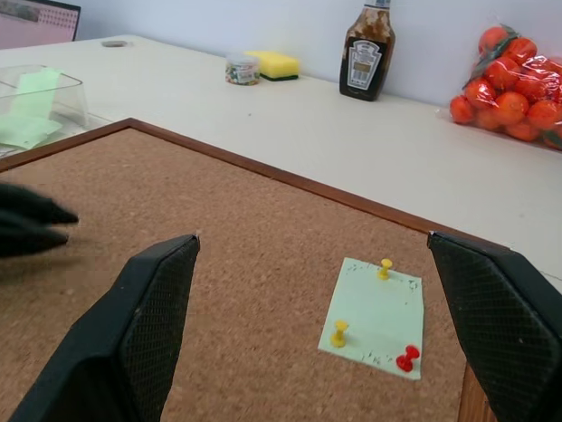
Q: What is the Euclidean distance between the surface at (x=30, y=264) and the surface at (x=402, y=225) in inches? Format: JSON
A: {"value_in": 9.9}
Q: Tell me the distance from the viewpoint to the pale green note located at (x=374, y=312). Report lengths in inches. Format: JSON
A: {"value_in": 7.9}
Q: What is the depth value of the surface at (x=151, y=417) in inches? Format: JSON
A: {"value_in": 2.6}
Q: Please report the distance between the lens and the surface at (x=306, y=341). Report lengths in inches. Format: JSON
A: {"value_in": 7.1}
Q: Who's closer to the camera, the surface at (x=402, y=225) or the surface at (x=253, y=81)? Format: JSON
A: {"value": "surface at (x=402, y=225)"}
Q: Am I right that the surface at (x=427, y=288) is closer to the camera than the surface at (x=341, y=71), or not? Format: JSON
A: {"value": true}
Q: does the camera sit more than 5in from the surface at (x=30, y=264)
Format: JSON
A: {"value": true}
